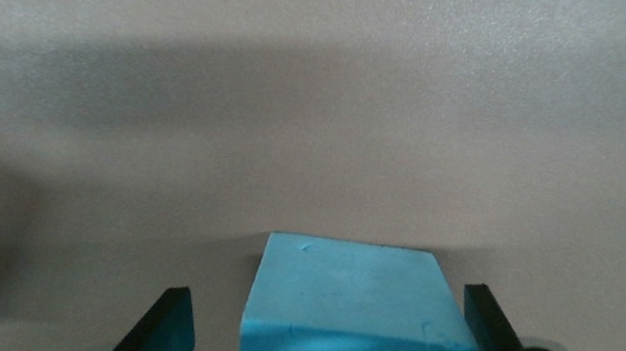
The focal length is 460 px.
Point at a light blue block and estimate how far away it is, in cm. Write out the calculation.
Pixel: (353, 325)
Opposite edges: (242, 320), (464, 320)
Size in the image = 464 - 242 = 222 px
True size ≈ 6.3 cm
Distance from the camera = focal length × true size / size in the image = 460 × 6.3 / 222 = 13.1 cm
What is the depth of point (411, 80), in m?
0.166
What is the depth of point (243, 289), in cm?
17.6
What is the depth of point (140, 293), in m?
0.174
